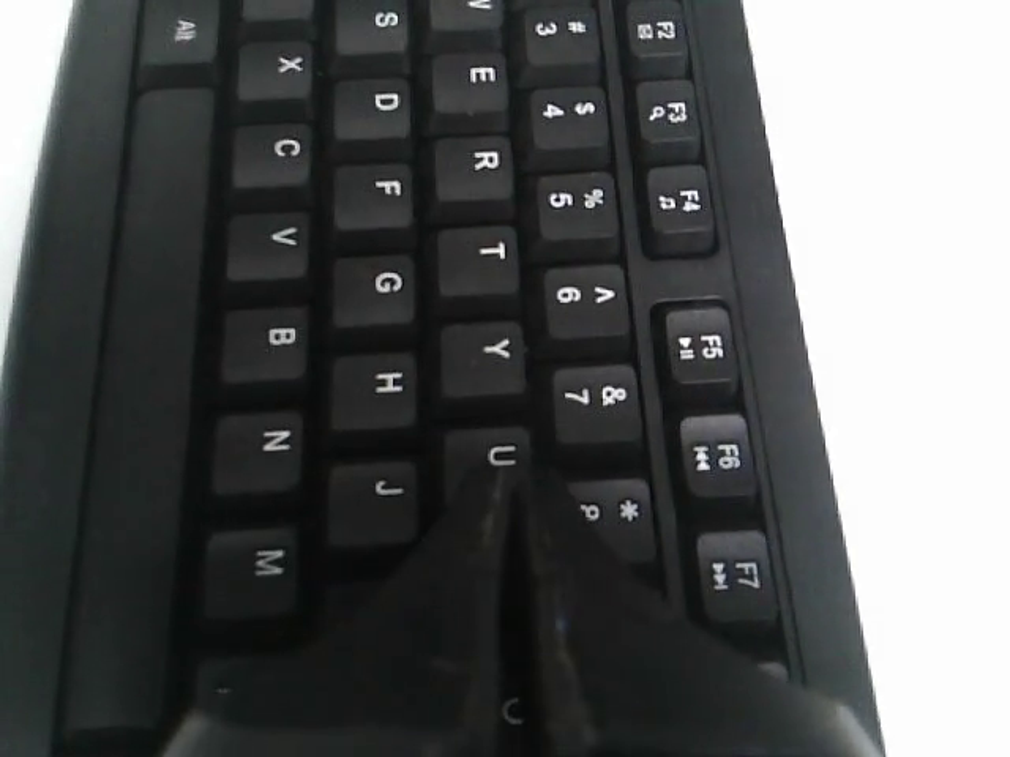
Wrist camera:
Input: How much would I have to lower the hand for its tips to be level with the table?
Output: ~2.1 cm.
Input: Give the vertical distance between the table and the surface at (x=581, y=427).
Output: ~1.7 cm.
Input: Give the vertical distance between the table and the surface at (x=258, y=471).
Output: ~1.8 cm.
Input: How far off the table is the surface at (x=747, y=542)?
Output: ~1.7 cm.
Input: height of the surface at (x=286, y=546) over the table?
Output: ~1.8 cm.
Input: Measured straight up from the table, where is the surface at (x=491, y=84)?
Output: ~1.6 cm.
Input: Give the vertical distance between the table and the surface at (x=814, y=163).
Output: ~0.0 cm.
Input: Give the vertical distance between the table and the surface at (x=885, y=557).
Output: ~0.0 cm.
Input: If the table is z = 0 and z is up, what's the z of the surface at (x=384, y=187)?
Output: ~1.7 cm.
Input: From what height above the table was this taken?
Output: ~14.5 cm.
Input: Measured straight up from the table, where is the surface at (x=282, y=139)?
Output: ~1.7 cm.
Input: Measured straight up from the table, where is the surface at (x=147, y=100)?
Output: ~1.6 cm.
